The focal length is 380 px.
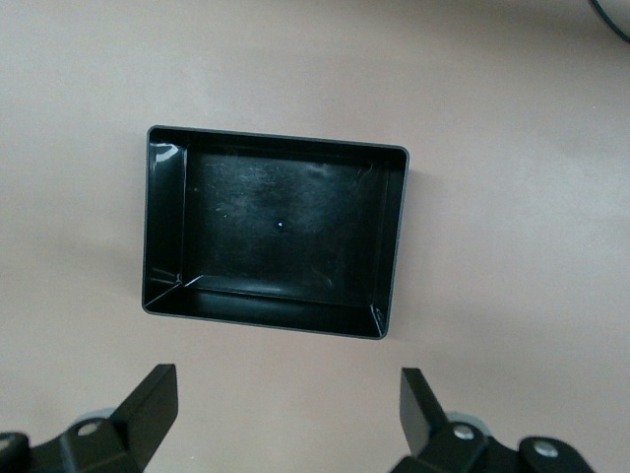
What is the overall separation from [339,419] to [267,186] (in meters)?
0.388

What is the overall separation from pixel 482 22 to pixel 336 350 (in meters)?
0.523

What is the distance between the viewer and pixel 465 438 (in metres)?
0.101

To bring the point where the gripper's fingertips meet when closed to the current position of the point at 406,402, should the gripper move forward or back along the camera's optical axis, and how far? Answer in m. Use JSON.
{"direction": "back", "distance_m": 0.025}

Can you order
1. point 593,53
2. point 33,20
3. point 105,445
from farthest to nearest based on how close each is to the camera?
1. point 33,20
2. point 593,53
3. point 105,445

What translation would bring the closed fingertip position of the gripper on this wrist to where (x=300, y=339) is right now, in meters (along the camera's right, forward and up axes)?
(-0.016, 0.437, -0.100)

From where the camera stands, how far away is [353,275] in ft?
1.906

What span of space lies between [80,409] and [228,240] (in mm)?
394

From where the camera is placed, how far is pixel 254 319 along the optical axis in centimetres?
50.8

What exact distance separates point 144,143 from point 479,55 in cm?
50.8

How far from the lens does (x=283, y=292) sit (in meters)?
0.591

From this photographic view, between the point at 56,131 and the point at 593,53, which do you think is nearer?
the point at 593,53

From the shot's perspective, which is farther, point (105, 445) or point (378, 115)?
point (378, 115)

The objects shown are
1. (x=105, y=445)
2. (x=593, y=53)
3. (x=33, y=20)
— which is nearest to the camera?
(x=105, y=445)

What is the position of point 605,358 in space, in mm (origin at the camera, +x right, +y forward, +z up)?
(439, 575, -183)

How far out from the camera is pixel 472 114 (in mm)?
543

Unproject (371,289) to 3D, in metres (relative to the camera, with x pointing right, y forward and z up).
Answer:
(0.082, 0.581, -0.078)

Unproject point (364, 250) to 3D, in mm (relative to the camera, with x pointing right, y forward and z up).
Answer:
(71, 575, -19)

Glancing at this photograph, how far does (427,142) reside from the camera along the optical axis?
1.810 ft

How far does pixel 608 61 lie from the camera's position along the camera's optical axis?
0.523 meters

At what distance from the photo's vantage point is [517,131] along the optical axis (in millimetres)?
542

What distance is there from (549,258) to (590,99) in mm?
231

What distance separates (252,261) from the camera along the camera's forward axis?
1.931 feet

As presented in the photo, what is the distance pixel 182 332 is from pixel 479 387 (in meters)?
0.479

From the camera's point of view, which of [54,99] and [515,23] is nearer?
[515,23]

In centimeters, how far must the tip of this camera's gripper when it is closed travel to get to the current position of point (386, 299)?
34.5

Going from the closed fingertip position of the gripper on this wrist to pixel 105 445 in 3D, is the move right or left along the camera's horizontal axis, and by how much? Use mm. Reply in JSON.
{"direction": "left", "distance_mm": 45}
